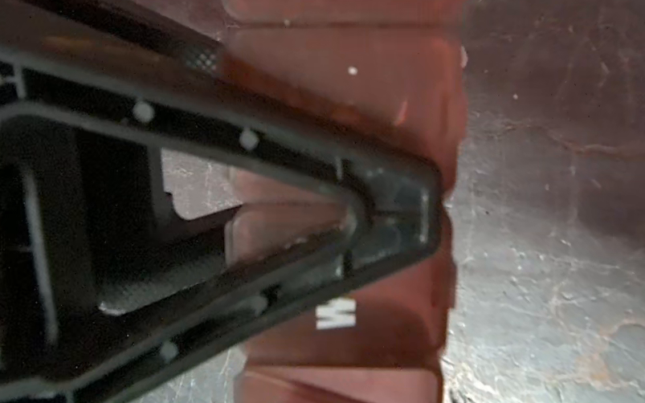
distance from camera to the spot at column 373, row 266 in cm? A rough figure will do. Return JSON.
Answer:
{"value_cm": 9}
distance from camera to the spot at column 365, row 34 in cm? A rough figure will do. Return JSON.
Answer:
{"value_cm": 8}
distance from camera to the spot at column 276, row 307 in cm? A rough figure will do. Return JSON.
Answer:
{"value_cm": 9}
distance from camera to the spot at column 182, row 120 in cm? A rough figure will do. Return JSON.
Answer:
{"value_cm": 8}
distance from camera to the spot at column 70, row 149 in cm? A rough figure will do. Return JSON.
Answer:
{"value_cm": 9}
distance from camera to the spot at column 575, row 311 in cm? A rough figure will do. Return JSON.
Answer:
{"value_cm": 19}
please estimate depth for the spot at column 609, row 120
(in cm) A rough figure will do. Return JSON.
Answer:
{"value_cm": 18}
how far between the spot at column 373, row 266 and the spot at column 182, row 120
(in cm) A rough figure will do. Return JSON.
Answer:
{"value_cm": 4}
